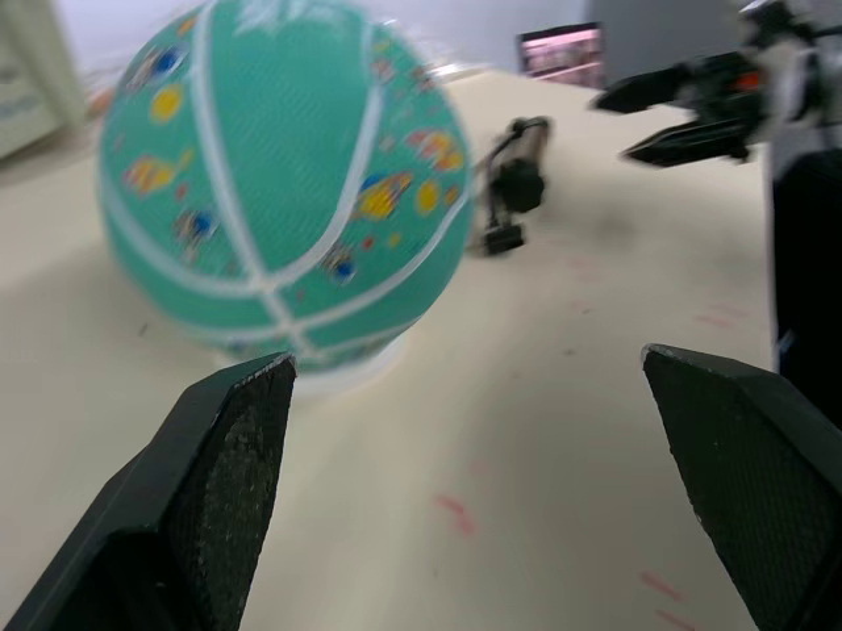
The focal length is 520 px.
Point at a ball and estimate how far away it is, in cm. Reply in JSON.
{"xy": [284, 163], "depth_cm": 17.3}
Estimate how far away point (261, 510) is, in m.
0.080
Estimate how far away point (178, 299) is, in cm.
18.3
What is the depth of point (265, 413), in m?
0.083
